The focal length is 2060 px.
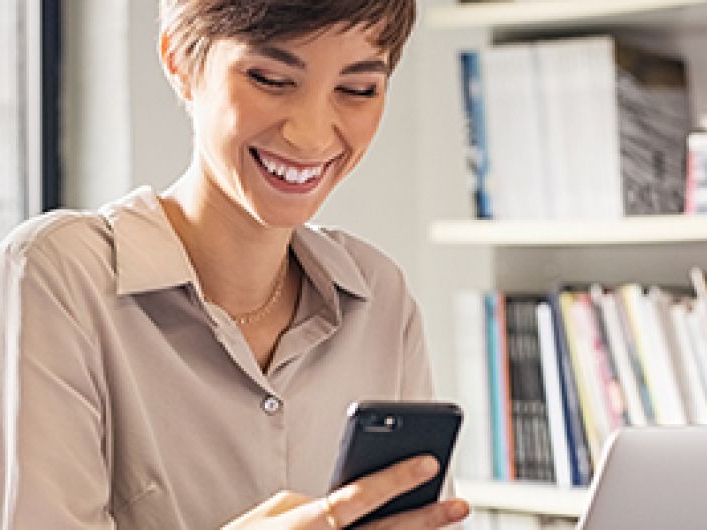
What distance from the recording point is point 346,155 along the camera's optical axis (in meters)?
2.01

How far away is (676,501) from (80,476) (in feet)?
1.69

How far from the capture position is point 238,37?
1911 millimetres

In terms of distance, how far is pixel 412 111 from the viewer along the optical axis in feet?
12.4

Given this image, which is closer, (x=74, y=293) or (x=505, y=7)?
(x=74, y=293)

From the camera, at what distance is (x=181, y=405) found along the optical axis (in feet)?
6.55

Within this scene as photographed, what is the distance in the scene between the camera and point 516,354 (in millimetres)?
3422

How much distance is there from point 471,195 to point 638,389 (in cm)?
47

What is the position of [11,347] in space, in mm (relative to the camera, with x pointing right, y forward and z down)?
(-296, 1786, 71)

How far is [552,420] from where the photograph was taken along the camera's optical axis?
11.0ft

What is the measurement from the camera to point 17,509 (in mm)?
1756

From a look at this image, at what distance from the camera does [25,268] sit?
181cm

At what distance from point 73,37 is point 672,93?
103 centimetres

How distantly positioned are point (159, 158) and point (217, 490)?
1155 millimetres

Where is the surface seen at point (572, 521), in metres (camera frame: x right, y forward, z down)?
(0.35, 3.32, 0.41)

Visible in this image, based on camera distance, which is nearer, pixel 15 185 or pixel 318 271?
pixel 318 271

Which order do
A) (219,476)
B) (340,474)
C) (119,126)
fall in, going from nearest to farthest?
(340,474) < (219,476) < (119,126)

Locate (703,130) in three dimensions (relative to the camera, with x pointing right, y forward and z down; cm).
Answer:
(57, 336, -22)

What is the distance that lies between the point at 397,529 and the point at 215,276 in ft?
1.67

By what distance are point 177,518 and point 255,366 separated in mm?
177

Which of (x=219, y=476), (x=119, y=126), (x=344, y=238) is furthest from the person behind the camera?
(x=119, y=126)

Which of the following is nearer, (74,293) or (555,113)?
(74,293)

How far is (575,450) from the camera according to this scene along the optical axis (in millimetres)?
3324
